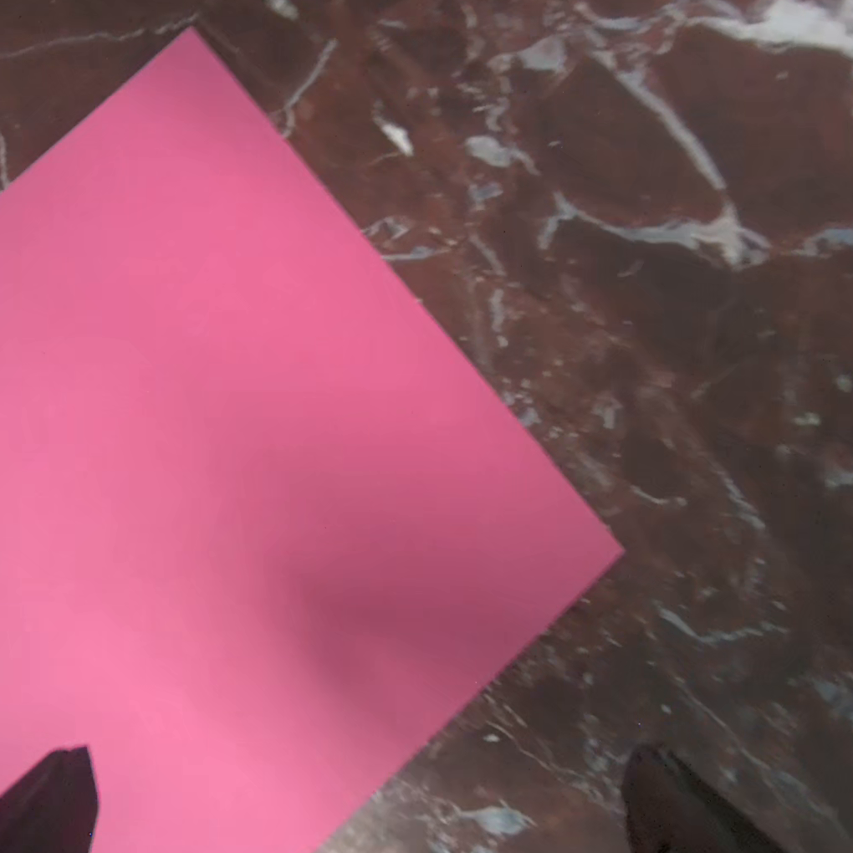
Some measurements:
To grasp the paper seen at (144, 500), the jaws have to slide left.
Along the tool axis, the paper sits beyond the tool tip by 8 cm.
